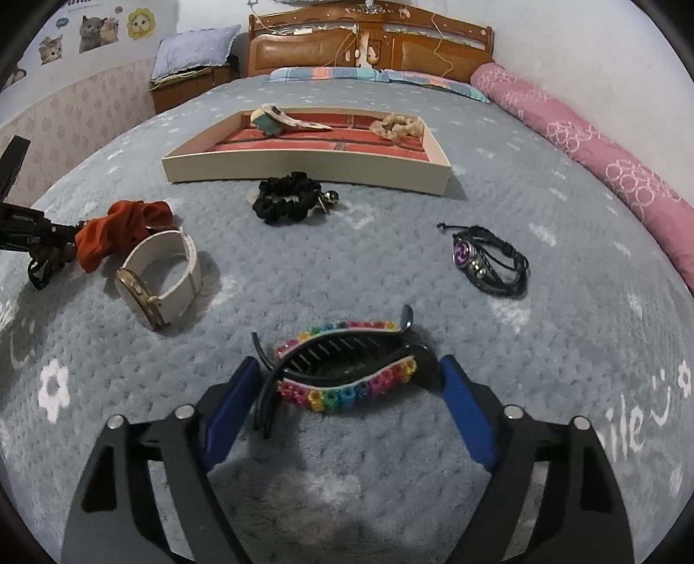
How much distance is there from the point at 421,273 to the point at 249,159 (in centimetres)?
20.5

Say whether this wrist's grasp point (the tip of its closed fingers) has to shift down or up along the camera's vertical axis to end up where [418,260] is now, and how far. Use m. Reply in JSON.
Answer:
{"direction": "up", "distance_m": 0.054}

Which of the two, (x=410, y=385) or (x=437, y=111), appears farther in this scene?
(x=437, y=111)

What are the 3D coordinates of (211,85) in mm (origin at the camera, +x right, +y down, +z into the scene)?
(-920, -1345, 1250)

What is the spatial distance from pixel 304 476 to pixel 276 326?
8.1 cm

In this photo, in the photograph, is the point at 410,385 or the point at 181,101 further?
the point at 181,101

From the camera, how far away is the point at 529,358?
0.128 m

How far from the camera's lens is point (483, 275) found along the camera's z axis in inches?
6.53

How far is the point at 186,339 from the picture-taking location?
0.131 m

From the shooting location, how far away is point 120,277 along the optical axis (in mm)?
115

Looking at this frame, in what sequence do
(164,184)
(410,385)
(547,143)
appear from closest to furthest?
(410,385) < (164,184) < (547,143)

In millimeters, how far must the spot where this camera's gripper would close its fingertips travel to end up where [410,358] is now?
32

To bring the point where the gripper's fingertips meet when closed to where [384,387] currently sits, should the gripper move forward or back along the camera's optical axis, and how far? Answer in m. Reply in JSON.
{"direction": "back", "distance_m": 0.023}

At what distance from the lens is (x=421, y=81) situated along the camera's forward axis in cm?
114.3

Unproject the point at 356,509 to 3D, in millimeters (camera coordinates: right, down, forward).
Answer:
(4, 90, 79)

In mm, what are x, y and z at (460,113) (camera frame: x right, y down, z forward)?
(355, -543, 662)

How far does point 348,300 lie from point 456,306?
6.8 cm

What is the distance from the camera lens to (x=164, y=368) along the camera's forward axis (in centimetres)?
11.5

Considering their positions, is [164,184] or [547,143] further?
[547,143]

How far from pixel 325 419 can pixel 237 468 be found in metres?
0.046

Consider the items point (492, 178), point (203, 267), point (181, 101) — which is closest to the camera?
point (203, 267)

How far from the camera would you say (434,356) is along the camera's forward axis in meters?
0.111

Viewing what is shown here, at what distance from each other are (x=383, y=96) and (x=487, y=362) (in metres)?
0.935

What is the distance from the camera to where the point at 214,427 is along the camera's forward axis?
66mm

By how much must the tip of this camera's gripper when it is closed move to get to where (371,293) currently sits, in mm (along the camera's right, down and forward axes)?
(13, -31, 35)

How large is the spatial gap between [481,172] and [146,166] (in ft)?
1.691

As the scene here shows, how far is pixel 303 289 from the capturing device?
0.538 feet
